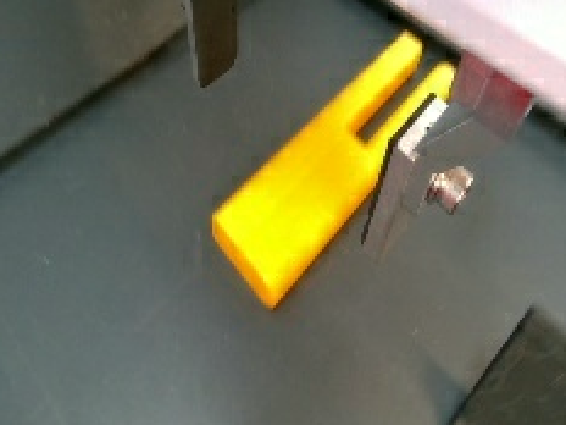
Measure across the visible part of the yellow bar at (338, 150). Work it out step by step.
Actual size ≈ 15.0 cm
Opposite edges: (237, 269), (421, 54)
Size in the image = √((421 − 237)² + (269 − 54)²) = 283 px
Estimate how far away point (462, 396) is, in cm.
15.2
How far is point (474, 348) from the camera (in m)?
0.161
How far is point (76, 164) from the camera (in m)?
0.193
